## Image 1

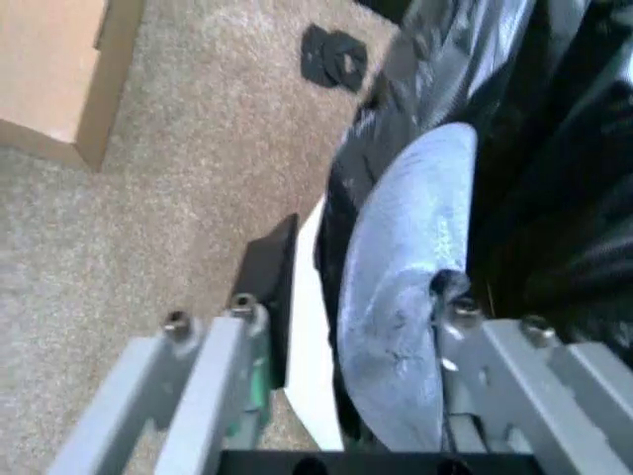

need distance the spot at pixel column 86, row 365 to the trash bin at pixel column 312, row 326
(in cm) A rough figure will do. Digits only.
20
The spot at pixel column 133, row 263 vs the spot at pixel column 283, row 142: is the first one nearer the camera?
Yes.
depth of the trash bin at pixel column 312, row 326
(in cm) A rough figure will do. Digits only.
33
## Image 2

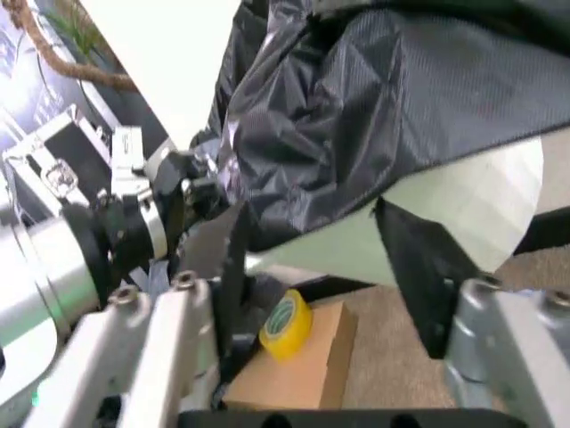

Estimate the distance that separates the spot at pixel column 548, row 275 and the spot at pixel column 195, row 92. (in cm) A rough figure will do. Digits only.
67
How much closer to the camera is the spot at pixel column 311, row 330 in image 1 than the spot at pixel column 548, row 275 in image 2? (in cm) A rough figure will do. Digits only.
11
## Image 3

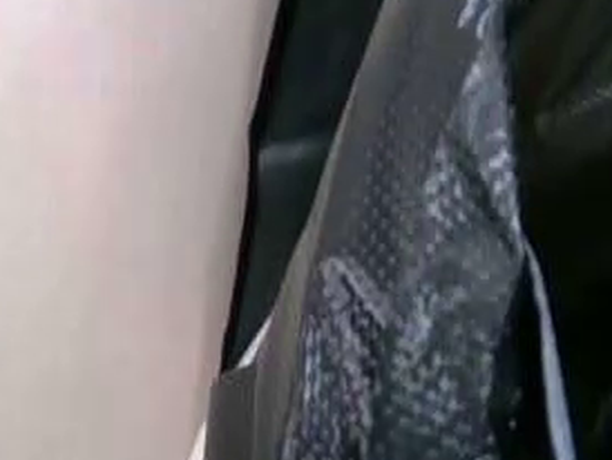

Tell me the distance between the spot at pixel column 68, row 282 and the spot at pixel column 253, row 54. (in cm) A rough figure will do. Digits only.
13
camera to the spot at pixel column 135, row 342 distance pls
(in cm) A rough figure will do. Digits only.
39
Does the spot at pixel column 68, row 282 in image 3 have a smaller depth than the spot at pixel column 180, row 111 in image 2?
Yes.
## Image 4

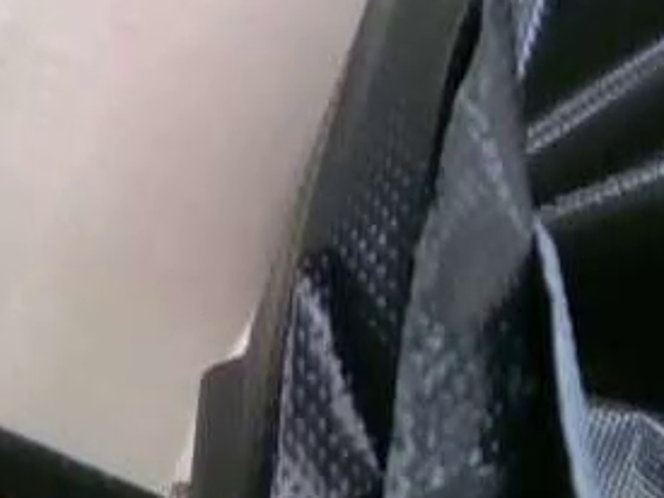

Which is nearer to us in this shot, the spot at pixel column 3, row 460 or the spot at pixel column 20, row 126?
spot at pixel column 20, row 126
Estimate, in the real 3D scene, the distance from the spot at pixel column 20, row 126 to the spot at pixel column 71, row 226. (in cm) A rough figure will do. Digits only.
5
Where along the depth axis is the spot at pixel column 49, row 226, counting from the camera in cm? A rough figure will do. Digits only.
38
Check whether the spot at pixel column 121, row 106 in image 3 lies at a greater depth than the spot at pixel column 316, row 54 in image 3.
Yes.
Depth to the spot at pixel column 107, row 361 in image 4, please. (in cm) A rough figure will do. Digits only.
43
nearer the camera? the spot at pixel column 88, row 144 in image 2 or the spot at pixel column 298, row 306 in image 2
spot at pixel column 298, row 306 in image 2
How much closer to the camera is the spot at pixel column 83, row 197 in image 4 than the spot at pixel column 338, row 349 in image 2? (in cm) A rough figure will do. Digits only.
19
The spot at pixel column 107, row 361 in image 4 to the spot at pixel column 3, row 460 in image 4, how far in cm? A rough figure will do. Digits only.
9
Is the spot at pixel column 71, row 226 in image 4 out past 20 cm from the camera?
Yes.
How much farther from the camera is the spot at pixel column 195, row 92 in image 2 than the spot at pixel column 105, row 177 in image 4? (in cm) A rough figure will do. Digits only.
24
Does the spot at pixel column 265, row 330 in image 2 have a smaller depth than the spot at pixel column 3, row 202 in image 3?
No.
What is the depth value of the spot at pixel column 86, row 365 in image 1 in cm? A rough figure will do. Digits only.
27
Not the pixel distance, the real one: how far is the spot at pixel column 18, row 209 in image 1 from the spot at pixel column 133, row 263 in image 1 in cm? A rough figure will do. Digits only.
10
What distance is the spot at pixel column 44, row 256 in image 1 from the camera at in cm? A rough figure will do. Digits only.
28
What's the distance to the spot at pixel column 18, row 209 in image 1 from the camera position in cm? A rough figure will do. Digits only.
27
